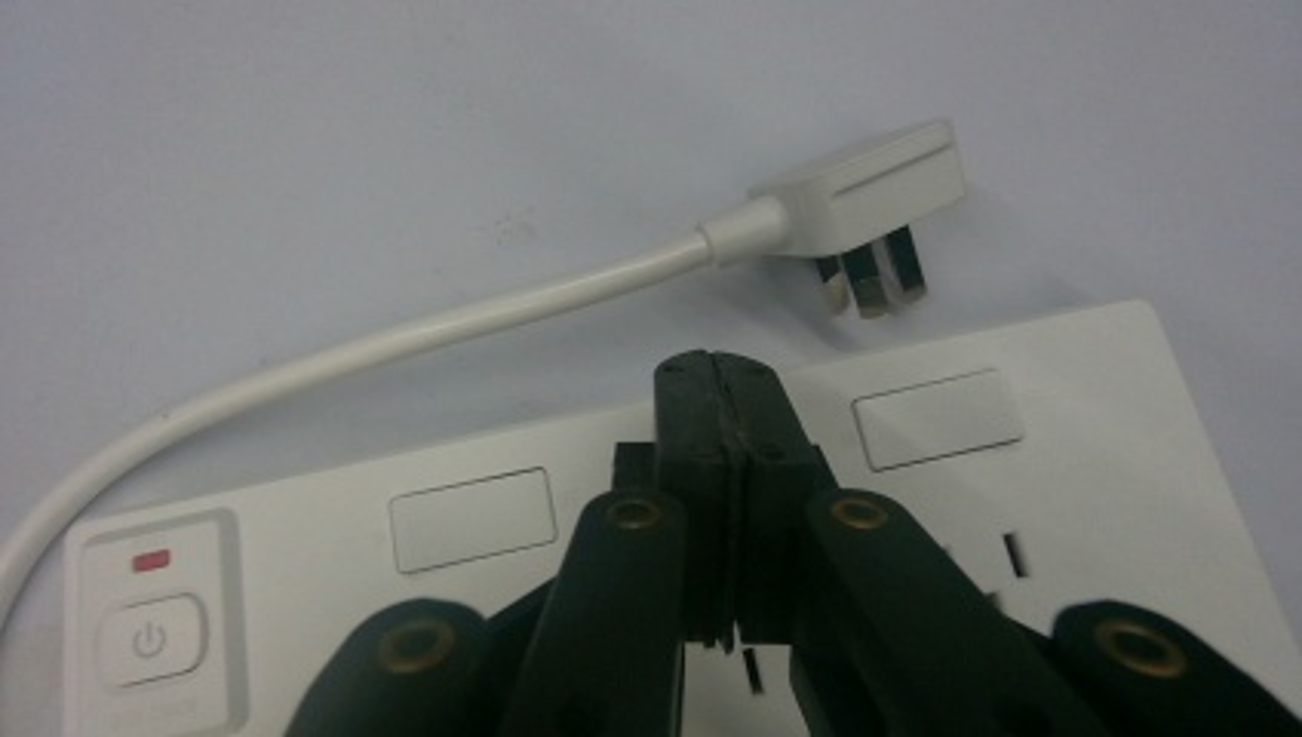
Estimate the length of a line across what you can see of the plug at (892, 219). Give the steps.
Physical span ≈ 3.4 cm
Endpoints: (798, 257), (964, 191)
Span in the image = sqrt((964 - 798)^2 + (257 - 191)^2) = 179 px
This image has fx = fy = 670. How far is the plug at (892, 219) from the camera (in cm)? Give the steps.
Distance from the camera = focal length * physical span / span in the image = 670 * 3.4 / 179 = 12.7 cm
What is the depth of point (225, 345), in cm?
16.0
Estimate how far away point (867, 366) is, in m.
0.12
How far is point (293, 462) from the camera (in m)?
0.15
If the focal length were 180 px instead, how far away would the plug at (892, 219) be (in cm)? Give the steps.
Distance from the camera = focal length * physical span / span in the image = 180 * 3.4 / 179 = 3.4 cm
